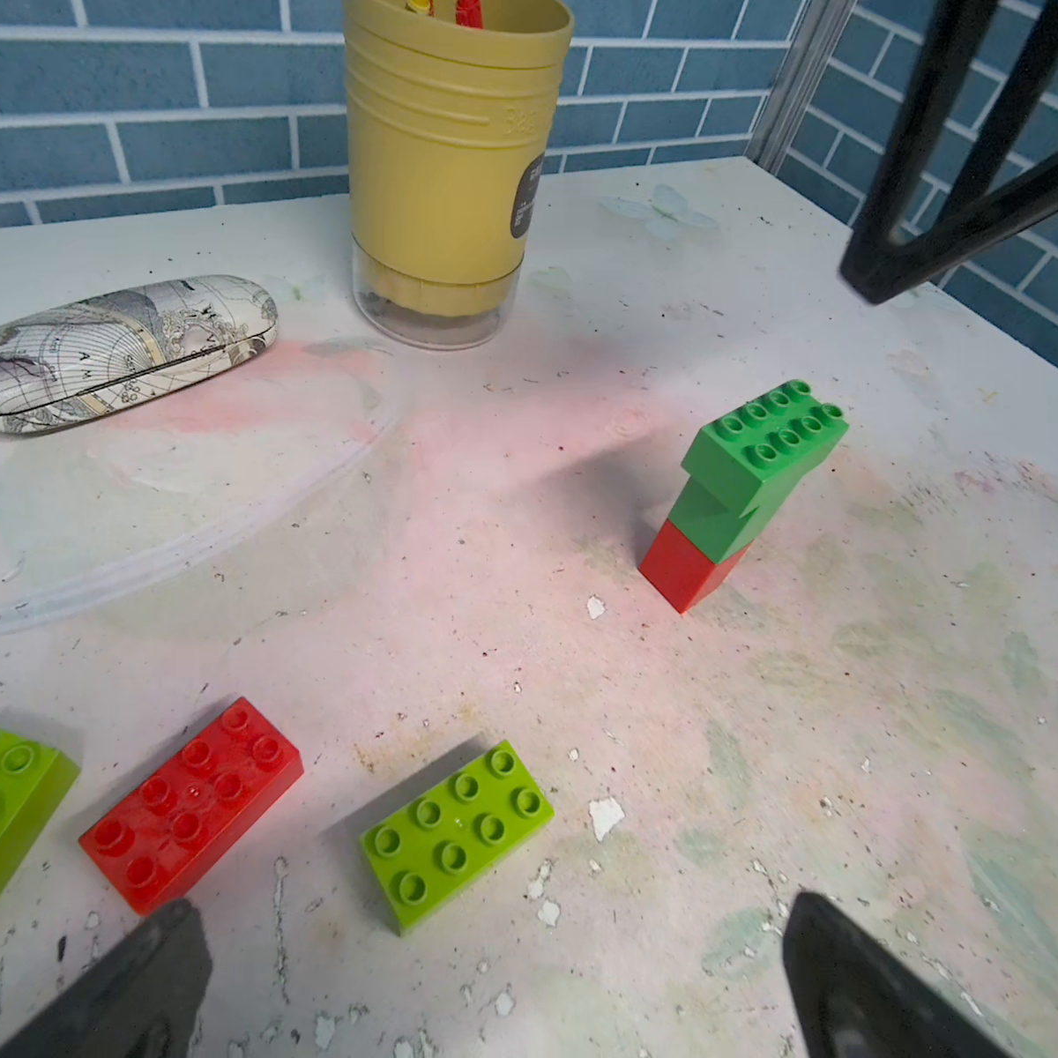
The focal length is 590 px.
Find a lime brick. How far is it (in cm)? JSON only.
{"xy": [459, 828], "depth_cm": 20.6}
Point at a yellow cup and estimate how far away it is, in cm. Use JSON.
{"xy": [448, 90], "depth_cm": 27.7}
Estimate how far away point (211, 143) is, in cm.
43.1
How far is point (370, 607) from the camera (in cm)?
27.1
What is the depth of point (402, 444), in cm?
33.2
